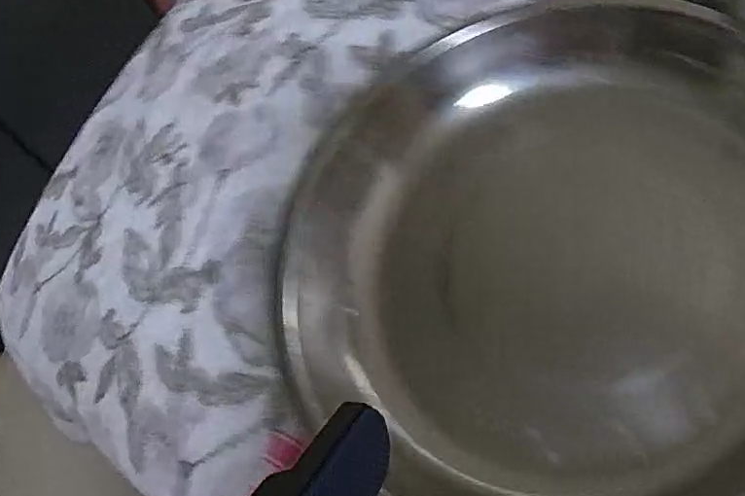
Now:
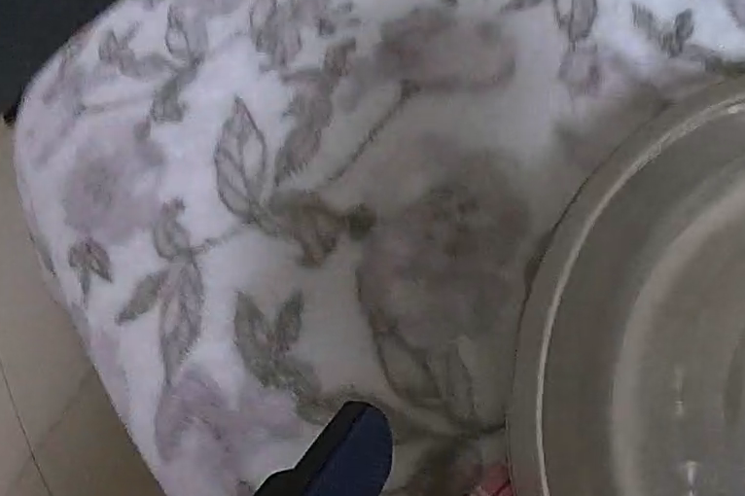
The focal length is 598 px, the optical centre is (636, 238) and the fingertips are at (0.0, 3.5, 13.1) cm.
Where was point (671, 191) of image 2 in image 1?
[357, 166]
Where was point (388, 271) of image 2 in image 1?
[229, 293]
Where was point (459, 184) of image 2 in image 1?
[259, 219]
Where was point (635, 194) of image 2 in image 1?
[331, 189]
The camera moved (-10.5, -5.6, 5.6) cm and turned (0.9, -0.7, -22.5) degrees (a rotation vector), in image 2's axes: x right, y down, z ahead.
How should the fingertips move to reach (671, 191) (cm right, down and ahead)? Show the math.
Match in image 1: (357, 166)
Lens distortion: too large to triangulate
Depth ≈ 17.9 cm
Right of the camera = (x − centre x) × depth / focal length = (671 − 636) × 17.9 / 598 = 1.0 cm
Down from the camera = (y − centre y) × depth / focal length = (191 − 238) × 17.9 / 598 = -1.4 cm
Offset = (right, down, depth) − fingertips = (1.0, -1.4, 17.9) − (0.0, 3.5, 13.1) = (1.0, -4.9, 4.8) cm
Between the fingers? no
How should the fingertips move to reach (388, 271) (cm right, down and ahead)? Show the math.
Match in image 1: (229, 293)
Lens distortion: too large to triangulate
Depth ≈ 17.9 cm
Right of the camera ≈ -7.9 cm
Down from the camera ≈ 1.1 cm
Offset = (right, down, depth) − fingertips = (-7.9, 1.1, 17.9) − (0.0, 3.5, 13.1) = (-7.9, -2.4, 4.8) cm
Between the fingers? no
